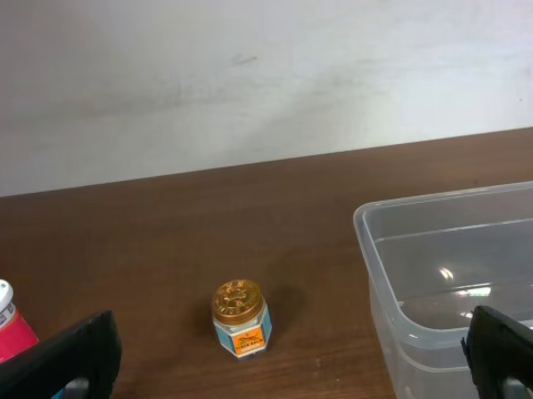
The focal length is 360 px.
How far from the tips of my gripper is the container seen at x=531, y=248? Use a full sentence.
From the end effector fingertips to the container seen at x=531, y=248 it is 32.2 cm.
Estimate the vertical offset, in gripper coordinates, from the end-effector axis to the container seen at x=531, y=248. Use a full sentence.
For the arm to point straight at the container seen at x=531, y=248, its up/down shift in gripper coordinates is 11.4 cm down.
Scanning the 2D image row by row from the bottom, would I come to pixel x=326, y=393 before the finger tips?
Yes.
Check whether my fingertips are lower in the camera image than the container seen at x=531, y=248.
Yes.
